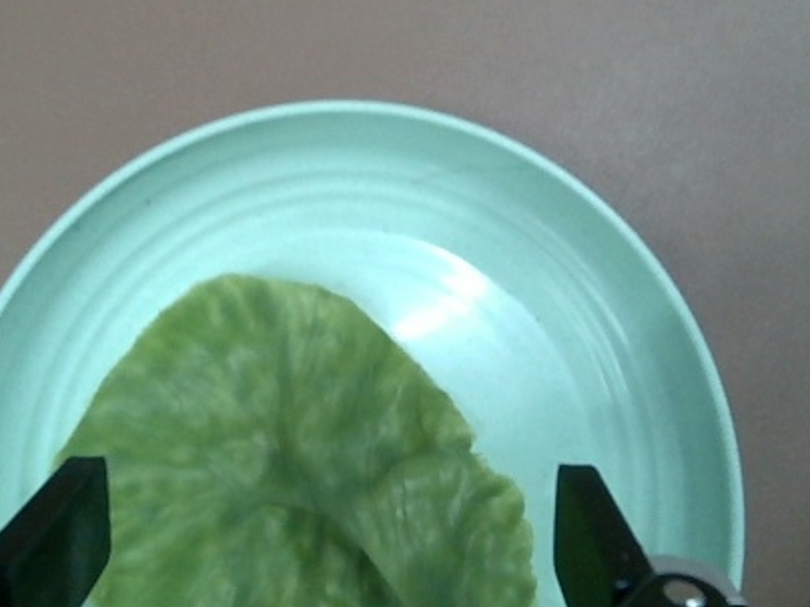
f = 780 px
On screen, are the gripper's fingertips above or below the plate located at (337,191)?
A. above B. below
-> B.
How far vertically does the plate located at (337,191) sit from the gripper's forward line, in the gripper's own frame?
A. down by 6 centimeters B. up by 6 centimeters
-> B.
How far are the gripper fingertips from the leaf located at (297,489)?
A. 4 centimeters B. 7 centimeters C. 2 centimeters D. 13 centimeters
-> A.
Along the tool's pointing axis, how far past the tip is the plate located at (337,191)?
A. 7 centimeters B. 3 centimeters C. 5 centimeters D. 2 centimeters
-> A.
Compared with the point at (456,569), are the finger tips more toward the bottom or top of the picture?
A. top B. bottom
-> A.
